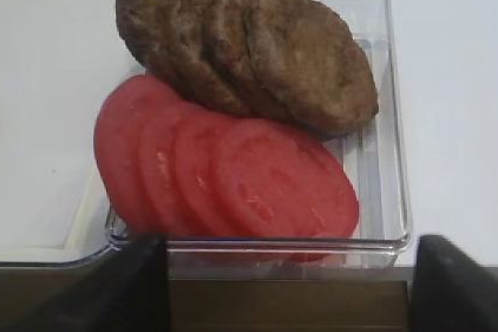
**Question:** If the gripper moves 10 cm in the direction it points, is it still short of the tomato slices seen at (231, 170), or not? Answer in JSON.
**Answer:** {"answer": true}

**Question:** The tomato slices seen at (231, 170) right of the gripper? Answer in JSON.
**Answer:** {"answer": false}

